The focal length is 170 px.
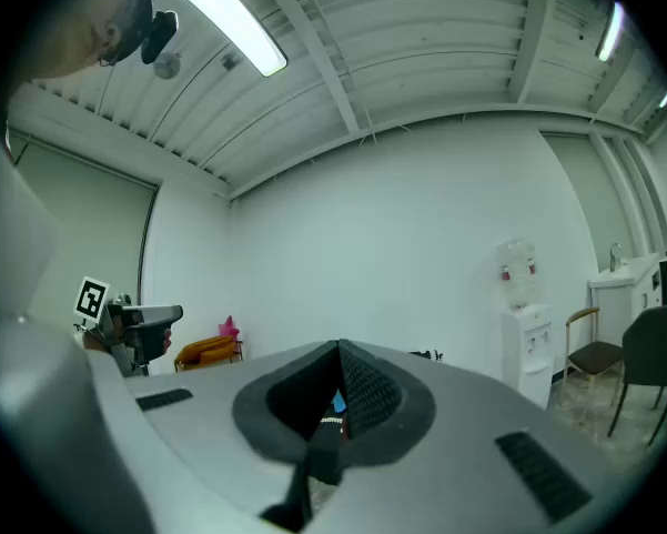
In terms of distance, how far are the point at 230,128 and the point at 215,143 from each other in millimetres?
289

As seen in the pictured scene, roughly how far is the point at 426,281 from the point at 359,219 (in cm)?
77.4

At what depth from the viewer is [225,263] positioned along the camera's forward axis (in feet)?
6.521

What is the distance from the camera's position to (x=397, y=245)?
1.289m

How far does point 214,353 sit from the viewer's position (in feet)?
4.308

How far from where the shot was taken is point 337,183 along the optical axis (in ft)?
5.187

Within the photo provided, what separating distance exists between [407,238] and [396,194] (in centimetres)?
40.8

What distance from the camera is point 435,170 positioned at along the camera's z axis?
3.962ft

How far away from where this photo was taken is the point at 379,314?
1288 millimetres

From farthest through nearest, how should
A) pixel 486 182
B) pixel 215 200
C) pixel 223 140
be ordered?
pixel 215 200 > pixel 223 140 > pixel 486 182

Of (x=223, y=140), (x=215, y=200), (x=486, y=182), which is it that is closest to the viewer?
(x=486, y=182)

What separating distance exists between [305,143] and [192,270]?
1.887 m

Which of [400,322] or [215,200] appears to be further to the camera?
[215,200]

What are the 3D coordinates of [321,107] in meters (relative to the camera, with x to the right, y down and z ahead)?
(-0.127, -1.515, 1.212)

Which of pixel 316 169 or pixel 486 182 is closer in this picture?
pixel 486 182

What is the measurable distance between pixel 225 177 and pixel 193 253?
114.3cm

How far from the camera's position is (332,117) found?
1331mm

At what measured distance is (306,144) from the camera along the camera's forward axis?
5.151ft

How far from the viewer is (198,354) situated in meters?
1.207

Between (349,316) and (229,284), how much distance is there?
1.599 meters

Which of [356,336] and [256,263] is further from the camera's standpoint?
[256,263]

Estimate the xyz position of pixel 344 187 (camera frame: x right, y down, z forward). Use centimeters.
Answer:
(10.7, -78.7, 154.6)

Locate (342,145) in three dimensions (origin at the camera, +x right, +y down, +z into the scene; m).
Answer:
(0.093, -1.358, 1.624)
